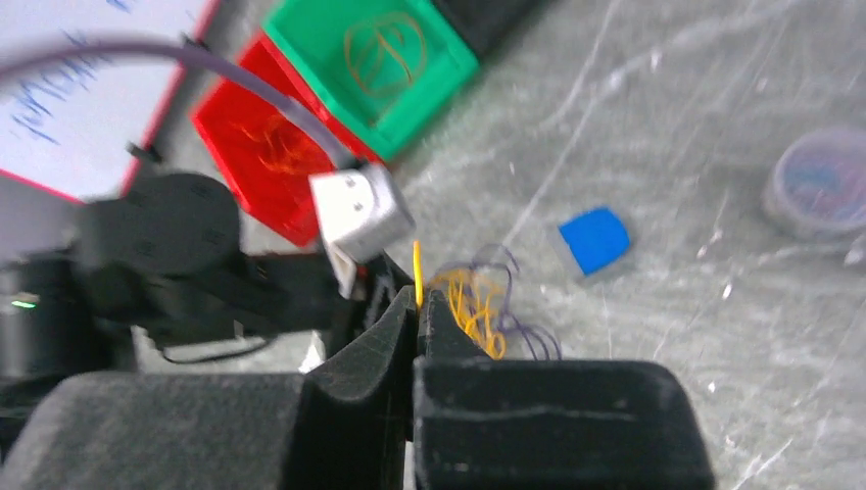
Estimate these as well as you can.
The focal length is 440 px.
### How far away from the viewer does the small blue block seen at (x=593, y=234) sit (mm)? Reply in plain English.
The small blue block seen at (x=593, y=234) lies at roughly 333 mm from the camera.

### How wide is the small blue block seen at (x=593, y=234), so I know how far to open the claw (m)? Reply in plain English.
Edge to edge, the small blue block seen at (x=593, y=234) spans 0.043 m.

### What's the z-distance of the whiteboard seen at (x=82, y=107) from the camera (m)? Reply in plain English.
From the lens, the whiteboard seen at (x=82, y=107) is about 0.531 m away.

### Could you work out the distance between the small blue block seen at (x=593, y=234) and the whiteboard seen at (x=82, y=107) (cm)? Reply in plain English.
The Euclidean distance from the small blue block seen at (x=593, y=234) to the whiteboard seen at (x=82, y=107) measures 60.6 cm.

